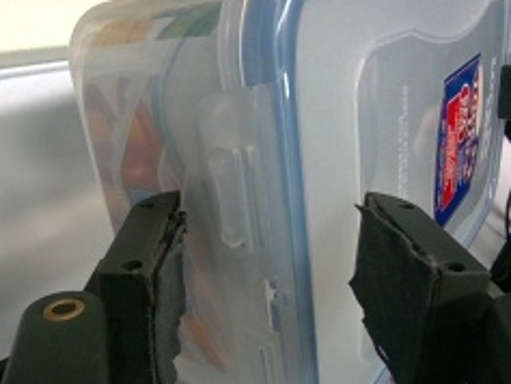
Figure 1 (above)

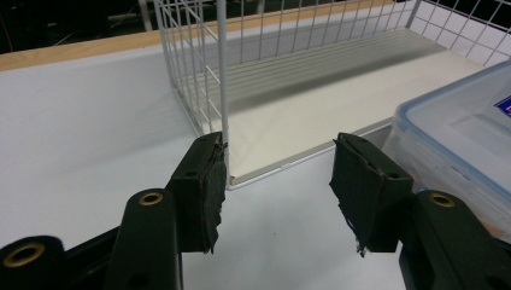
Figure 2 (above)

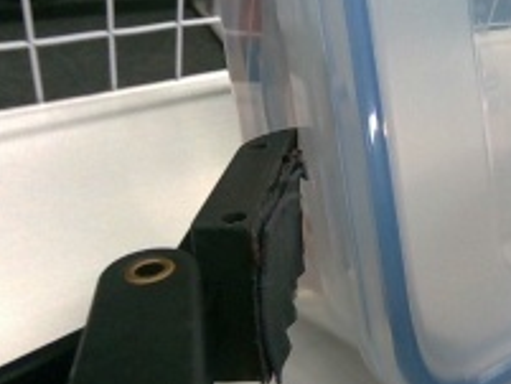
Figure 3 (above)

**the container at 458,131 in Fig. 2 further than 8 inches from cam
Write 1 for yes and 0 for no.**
1

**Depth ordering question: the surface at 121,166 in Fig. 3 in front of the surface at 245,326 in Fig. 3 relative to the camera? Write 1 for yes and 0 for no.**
0

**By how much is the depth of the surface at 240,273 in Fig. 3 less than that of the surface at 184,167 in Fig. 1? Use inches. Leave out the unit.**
1.2

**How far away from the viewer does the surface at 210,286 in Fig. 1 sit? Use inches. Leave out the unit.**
4.4

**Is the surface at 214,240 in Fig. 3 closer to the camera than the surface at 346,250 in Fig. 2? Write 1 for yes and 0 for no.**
1

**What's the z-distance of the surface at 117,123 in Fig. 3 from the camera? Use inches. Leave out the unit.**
8.0

